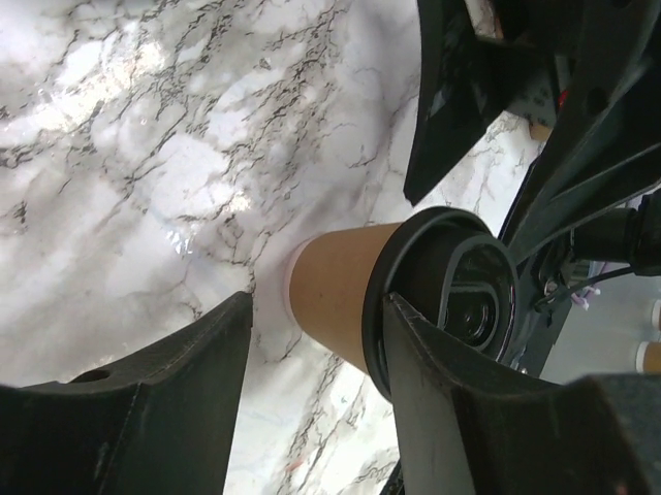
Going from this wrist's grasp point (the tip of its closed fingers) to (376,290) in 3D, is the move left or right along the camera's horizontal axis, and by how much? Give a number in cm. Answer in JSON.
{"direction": "right", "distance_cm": 2.2}

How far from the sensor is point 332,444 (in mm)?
263

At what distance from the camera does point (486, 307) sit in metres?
0.169

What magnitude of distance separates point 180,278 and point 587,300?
20.89 inches

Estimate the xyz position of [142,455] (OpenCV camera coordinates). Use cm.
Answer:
(-3.1, 3.3, 6.6)

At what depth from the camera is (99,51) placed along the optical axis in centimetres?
16.4

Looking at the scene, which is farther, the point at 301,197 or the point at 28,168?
the point at 301,197

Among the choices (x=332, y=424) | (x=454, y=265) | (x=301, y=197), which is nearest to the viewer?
(x=454, y=265)

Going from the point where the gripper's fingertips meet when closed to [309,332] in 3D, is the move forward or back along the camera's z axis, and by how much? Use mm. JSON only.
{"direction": "forward", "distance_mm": 63}

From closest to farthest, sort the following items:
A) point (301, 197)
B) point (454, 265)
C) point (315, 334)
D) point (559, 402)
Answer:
point (559, 402) < point (454, 265) < point (315, 334) < point (301, 197)

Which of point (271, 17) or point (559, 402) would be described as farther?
point (271, 17)

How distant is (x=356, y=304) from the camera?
0.163 metres

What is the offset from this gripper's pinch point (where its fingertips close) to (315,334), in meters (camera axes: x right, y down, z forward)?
(-0.003, 0.023, 0.055)

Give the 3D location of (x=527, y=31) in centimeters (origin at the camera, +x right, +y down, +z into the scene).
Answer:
(9.2, -10.5, 19.0)

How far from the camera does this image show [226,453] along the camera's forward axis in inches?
4.56

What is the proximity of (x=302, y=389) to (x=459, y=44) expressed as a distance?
8.21 inches

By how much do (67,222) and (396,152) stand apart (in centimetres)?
20.3

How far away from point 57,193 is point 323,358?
16.7 centimetres

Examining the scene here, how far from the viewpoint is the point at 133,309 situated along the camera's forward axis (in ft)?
0.589

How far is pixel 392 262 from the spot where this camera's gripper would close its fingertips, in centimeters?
3.2

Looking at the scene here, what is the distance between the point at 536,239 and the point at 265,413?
0.169 meters

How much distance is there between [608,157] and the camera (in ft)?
0.544

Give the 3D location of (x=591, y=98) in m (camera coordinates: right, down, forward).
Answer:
(0.092, -0.055, 0.142)

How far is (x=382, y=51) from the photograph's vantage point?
0.880ft

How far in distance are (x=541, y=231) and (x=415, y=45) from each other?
0.179 meters

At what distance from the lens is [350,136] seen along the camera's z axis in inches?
10.04

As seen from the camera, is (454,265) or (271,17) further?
(271,17)
